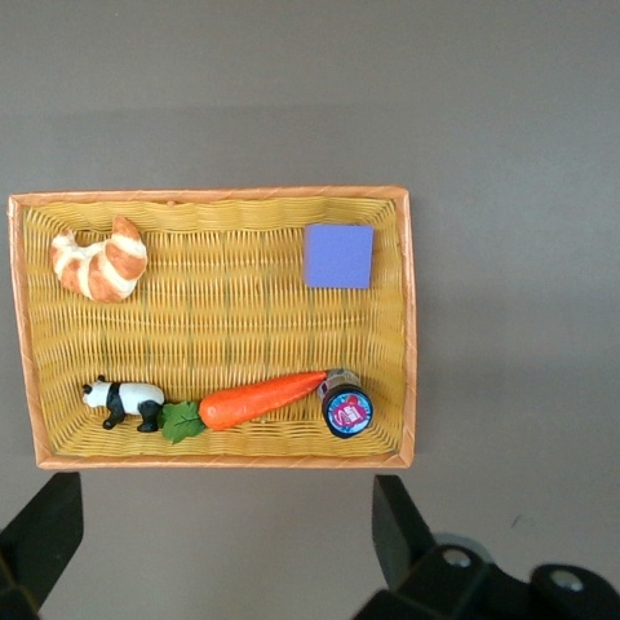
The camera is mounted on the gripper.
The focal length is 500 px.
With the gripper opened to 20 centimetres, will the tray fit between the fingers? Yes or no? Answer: no
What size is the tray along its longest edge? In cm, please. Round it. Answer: about 40 centimetres
